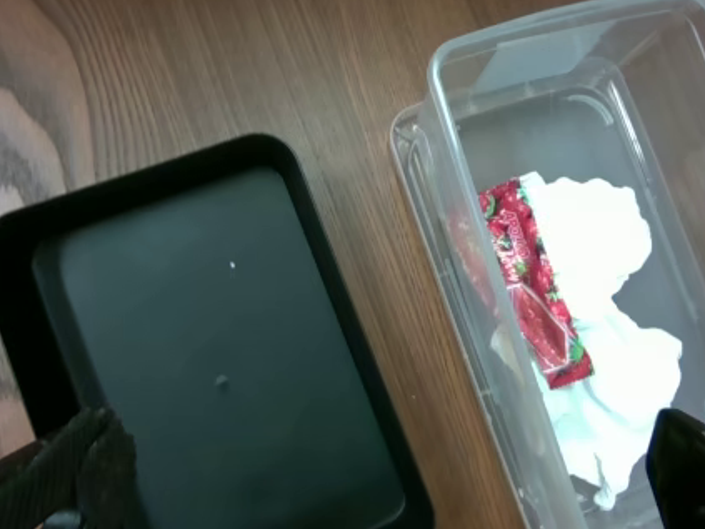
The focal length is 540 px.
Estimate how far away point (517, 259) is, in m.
0.359
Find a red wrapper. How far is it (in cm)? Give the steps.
Position in the image: (544, 317)
Edge pixels: (493, 187), (571, 382)
Apparent size = √((571 − 493)² + (382 − 187)²) = 210 px
True size ≈ 13.6 cm
Distance = focal length × true size ÷ apparent size = 540 × 13.6 ÷ 210 = 35.0 cm
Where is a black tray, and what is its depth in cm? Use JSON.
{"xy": [177, 317], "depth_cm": 34.7}
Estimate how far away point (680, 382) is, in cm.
39.3
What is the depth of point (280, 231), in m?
0.364
